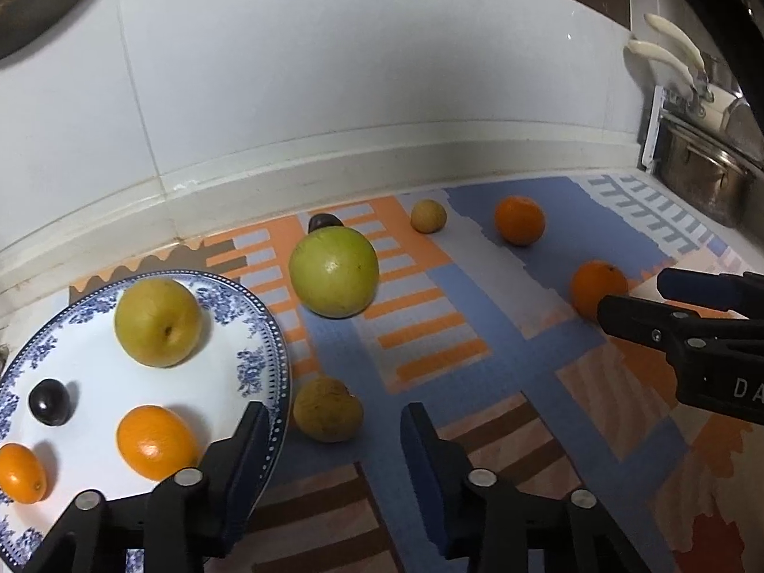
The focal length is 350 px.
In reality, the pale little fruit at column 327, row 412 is 1 inch wide.
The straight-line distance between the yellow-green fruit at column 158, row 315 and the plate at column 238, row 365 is 2 inches.
